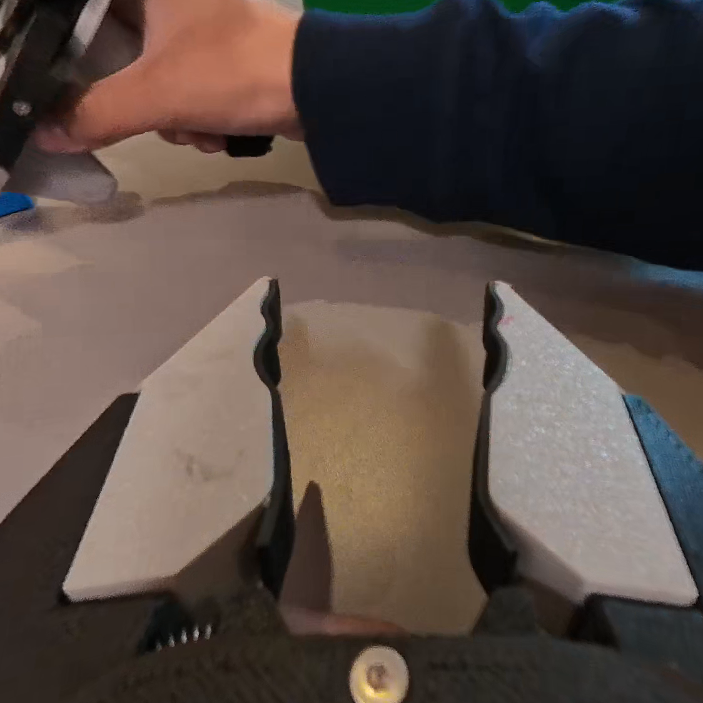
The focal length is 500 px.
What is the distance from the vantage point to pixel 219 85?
8.19 inches

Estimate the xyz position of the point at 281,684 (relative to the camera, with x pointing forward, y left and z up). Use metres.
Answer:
(0.052, 0.007, -0.032)

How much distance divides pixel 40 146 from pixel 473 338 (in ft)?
0.693

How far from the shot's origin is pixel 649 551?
65 mm

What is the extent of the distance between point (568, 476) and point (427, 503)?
0.366 feet

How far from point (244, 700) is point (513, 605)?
3.1 centimetres

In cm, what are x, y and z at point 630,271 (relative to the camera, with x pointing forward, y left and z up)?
(24.5, -14.2, 4.1)

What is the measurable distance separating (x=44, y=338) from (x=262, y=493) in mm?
211

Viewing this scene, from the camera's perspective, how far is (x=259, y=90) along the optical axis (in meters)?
0.209

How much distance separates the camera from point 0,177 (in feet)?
0.735

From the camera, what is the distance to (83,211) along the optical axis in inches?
11.87

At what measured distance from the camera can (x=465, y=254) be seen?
0.854ft

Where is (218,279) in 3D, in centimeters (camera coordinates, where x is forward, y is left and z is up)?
(25.9, 6.6, 3.7)

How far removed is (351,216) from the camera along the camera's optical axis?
286 millimetres

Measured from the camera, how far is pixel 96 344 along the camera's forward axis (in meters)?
0.237

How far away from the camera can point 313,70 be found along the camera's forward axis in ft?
0.651
